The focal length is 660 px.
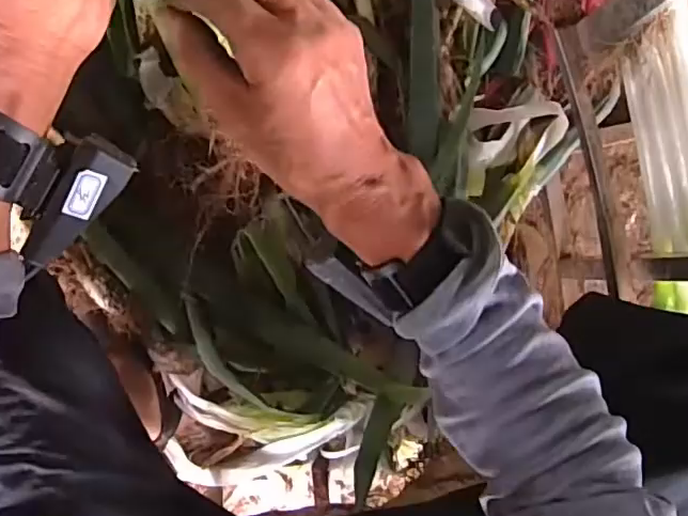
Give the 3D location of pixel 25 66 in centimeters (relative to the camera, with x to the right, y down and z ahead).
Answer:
(-13.6, -8.3, 25.2)

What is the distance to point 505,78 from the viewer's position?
836 mm

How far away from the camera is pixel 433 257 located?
0.339 m

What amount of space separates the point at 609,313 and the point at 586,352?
77 mm

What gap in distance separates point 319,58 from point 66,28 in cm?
11.8

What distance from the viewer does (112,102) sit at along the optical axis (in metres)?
0.715

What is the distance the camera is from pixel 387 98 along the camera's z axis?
0.750m

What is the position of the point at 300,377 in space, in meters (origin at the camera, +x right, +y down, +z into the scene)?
(-0.047, 0.142, 0.777)

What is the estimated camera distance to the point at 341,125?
321mm

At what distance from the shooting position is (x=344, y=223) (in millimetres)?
340

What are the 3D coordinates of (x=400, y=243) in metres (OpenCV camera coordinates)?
(0.029, -0.007, 0.339)

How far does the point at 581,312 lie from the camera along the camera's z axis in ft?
2.690

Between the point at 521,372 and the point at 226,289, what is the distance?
17.82 inches

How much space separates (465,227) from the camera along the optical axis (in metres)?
0.359

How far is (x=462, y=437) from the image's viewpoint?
0.379 metres
